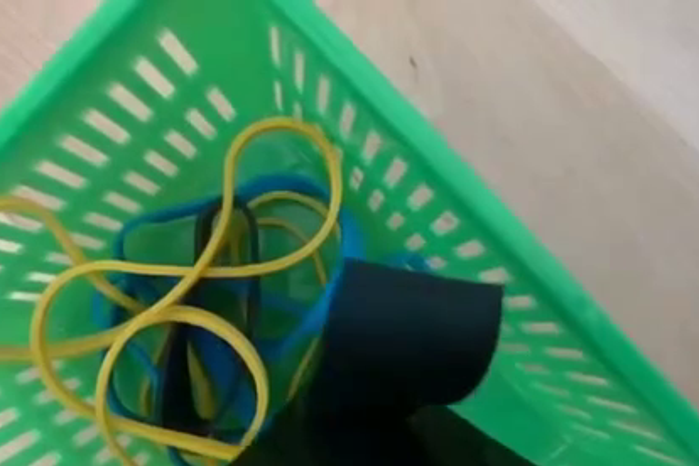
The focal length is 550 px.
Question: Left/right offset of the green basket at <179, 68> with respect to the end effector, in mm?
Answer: left by 38 mm

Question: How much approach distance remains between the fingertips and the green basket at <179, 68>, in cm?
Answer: 2.7 cm

